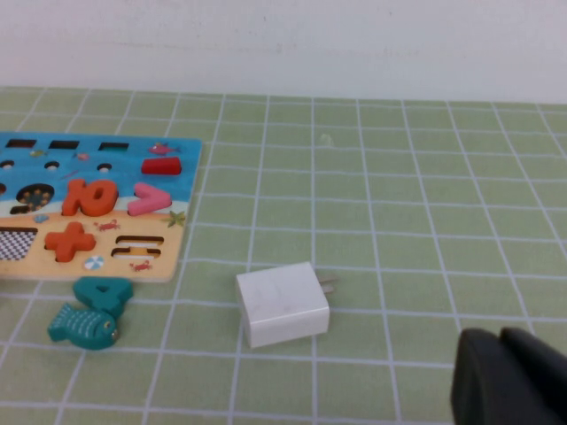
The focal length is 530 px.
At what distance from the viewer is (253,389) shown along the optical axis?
0.33 m

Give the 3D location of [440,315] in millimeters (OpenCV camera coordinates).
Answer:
(113, 67, 370)

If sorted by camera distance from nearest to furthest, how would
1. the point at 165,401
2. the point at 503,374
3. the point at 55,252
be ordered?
1. the point at 503,374
2. the point at 165,401
3. the point at 55,252

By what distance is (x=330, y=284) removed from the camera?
385 mm

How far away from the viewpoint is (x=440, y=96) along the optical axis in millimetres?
569

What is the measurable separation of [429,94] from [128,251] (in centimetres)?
35.5

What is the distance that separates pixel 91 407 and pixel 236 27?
0.37 m

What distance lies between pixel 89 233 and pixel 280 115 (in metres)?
0.23

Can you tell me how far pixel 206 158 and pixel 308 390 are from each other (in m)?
0.24

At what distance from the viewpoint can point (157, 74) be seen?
0.56m

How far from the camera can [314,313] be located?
0.35 meters

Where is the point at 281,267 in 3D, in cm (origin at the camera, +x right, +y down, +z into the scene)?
(0.3, 3.4, 37.1)

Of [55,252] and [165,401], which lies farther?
[55,252]

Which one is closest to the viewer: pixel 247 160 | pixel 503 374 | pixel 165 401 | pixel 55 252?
pixel 503 374

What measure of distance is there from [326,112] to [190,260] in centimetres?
23.7

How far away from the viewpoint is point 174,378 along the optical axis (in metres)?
0.33

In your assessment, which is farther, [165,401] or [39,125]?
[39,125]

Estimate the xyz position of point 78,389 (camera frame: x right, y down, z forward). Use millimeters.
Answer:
(-119, 103, 325)

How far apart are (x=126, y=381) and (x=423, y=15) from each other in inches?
16.42

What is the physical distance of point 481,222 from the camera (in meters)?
0.44

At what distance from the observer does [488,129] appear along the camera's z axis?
53.3 centimetres

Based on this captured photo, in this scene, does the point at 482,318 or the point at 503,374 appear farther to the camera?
the point at 482,318

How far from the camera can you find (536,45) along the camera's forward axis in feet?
1.74
